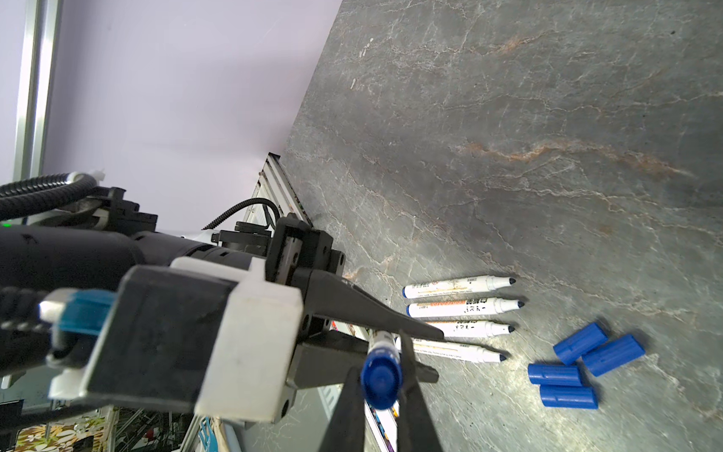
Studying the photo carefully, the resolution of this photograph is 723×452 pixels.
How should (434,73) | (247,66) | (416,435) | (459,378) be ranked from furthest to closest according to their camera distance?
(247,66) → (434,73) → (459,378) → (416,435)

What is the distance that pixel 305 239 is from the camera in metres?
0.174

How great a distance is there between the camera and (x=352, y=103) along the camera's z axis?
47.8cm

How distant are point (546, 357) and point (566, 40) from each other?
0.827 ft

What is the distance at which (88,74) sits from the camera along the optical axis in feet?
1.679

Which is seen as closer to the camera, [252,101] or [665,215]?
[665,215]

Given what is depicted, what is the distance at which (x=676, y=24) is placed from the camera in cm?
18.4

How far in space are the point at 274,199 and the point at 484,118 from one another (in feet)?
1.598

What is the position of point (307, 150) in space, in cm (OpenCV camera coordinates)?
(-10.6, -14.2, 57.7)

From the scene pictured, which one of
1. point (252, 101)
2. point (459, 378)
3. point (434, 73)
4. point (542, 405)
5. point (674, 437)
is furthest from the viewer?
point (252, 101)

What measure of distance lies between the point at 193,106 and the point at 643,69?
0.687 metres

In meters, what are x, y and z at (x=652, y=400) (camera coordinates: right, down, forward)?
(0.186, 0.104, 0.173)

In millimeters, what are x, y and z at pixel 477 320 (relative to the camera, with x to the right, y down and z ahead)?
(110, 83, 264)

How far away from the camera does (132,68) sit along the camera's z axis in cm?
52.7

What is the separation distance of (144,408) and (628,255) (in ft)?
0.877

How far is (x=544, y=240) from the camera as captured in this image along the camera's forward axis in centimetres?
23.2

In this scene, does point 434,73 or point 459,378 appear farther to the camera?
point 434,73

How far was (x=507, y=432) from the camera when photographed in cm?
23.6

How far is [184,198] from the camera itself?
701 mm

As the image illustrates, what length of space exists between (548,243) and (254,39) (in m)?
0.606

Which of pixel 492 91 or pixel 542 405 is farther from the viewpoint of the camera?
pixel 492 91

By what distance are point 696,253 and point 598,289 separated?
0.056 m

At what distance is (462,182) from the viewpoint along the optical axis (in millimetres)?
298
